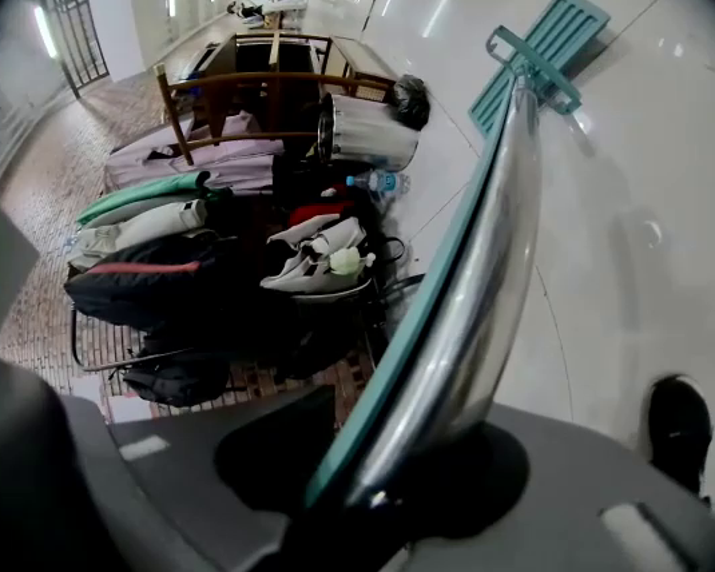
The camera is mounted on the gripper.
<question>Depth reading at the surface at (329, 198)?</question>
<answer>68.0 cm</answer>
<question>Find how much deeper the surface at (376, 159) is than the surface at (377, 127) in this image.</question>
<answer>9.0 cm</answer>
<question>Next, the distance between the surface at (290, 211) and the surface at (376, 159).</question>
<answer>44.3 cm</answer>
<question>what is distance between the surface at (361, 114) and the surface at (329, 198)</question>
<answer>29.3 cm</answer>
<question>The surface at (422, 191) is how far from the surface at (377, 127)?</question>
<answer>23.6 cm</answer>
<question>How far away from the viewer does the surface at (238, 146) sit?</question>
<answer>71.3 cm</answer>
